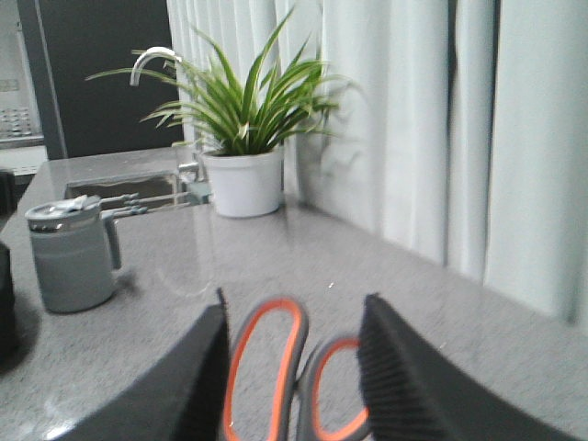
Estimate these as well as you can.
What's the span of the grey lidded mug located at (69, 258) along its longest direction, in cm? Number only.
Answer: 14.8
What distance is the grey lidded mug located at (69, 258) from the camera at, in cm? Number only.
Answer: 56.0
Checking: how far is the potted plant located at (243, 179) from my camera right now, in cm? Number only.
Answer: 92.7
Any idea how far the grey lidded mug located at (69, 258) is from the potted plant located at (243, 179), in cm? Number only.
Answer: 42.3
